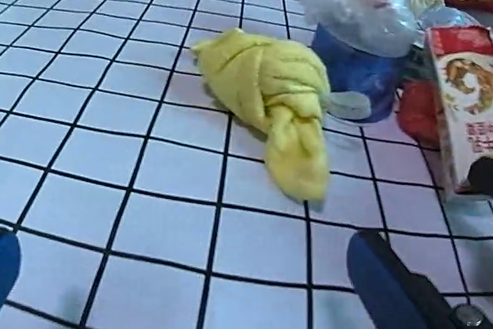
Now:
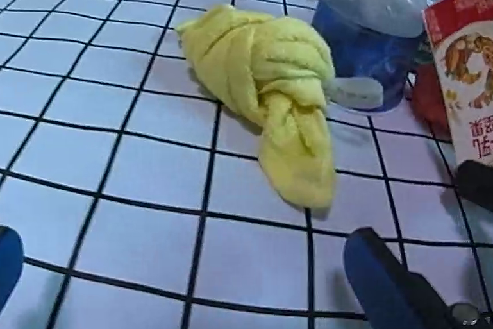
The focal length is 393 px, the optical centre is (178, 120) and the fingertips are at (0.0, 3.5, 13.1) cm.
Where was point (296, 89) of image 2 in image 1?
[297, 102]
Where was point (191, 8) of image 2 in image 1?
[203, 29]
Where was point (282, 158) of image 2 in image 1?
[284, 160]
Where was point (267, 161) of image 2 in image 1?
[271, 162]
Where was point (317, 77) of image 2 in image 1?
[314, 92]
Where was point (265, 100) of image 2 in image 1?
[270, 111]
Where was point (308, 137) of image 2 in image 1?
[306, 142]
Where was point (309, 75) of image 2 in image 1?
[308, 90]
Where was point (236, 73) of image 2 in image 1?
[246, 88]
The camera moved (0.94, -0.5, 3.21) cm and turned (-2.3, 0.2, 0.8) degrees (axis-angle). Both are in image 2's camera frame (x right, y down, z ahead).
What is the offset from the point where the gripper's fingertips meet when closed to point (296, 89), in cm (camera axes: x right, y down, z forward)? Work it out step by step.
In image 1: (297, 102)
Lens distortion: small
Without the rotation = (297, 102) rotated by (2.3, -0.2, -0.8) degrees = (295, 85)
Parallax in y = 85 - 89 = -4 px, too small to triangulate
Depth ~ 17.3 cm
Right of the camera ~ 5.4 cm
Down from the camera ~ -1.4 cm
From the fingertips = (right, down, depth) - fingertips = (5.4, -1.4, 17.3) - (0.0, 3.5, 13.1) = (5.4, -4.9, 4.2) cm
Between the fingers? no
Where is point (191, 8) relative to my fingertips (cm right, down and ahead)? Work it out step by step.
In image 1: (203, 29)
Lens distortion: small
Without the rotation = (203, 29) rotated by (2.3, -0.2, -0.8) degrees = (200, 12)
Parallax in x = 200 - 191 = 9 px, too small to triangulate
Depth ~ 30.7 cm
Right of the camera ~ 1.0 cm
Down from the camera ~ -9.0 cm
From the fingertips = (right, down, depth) - fingertips = (1.0, -9.0, 30.7) - (0.0, 3.5, 13.1) = (1.0, -12.5, 17.6) cm
Between the fingers? no
